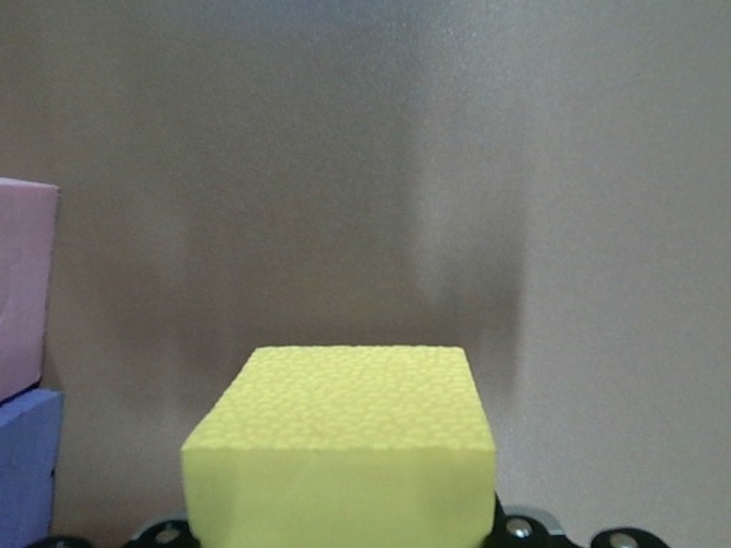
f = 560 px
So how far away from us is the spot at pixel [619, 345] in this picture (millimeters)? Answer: From where the picture was taken, the spot at pixel [619, 345] is about 174 millimeters away.
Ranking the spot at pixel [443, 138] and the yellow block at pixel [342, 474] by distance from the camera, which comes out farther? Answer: Measured from the camera, the farther of the spot at pixel [443, 138] and the yellow block at pixel [342, 474] is the spot at pixel [443, 138].
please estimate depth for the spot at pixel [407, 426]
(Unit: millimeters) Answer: The spot at pixel [407, 426] lies at roughly 113 millimeters from the camera.
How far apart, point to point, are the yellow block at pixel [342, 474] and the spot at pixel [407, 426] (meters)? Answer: Measured point to point, the yellow block at pixel [342, 474] and the spot at pixel [407, 426] are 0.016 meters apart.
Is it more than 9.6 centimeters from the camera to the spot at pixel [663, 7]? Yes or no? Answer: Yes
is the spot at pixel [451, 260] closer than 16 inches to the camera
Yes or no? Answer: Yes
